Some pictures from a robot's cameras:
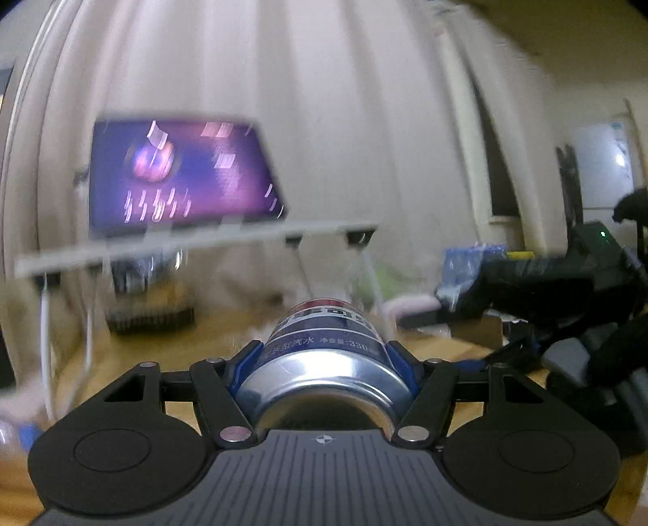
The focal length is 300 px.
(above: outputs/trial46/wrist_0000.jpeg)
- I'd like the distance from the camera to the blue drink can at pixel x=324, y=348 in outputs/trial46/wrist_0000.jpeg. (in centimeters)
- 9 cm
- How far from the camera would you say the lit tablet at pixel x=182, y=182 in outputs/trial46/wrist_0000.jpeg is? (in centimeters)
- 29 cm
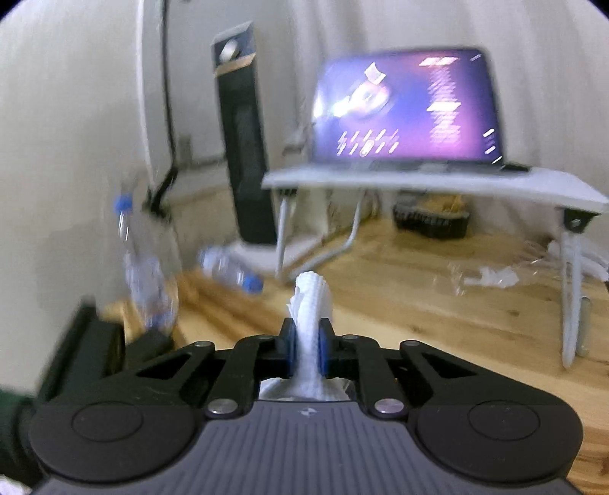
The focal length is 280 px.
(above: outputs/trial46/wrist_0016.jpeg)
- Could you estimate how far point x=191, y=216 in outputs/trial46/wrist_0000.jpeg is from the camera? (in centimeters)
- 29 cm
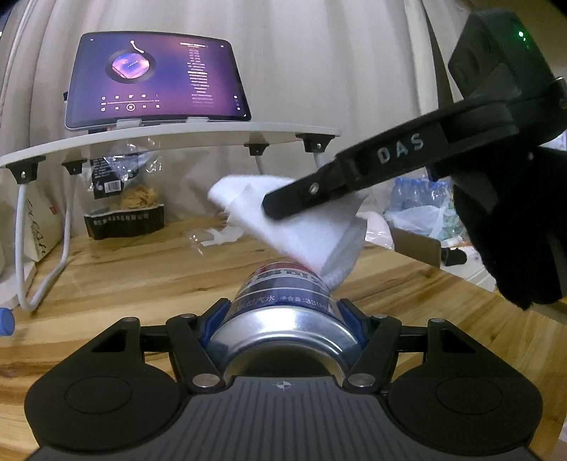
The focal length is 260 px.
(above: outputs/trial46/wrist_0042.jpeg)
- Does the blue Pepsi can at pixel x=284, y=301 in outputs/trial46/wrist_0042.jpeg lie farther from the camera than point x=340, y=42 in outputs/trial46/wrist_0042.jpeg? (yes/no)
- no
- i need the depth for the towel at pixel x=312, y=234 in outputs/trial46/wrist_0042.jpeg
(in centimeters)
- 15 cm
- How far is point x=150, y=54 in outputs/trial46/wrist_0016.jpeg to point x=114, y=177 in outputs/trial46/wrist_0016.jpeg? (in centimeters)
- 35 cm
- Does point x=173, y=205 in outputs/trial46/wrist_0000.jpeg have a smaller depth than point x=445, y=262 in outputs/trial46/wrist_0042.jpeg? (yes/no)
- yes
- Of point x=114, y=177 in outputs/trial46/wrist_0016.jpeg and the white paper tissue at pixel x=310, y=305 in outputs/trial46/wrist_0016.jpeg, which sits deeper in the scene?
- point x=114, y=177 in outputs/trial46/wrist_0016.jpeg
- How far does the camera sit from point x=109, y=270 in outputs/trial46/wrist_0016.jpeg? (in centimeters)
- 56 cm
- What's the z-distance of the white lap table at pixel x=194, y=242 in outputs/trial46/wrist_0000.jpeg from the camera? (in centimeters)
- 26 cm
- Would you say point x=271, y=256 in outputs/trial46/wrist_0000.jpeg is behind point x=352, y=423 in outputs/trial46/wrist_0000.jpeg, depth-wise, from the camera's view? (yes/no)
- yes
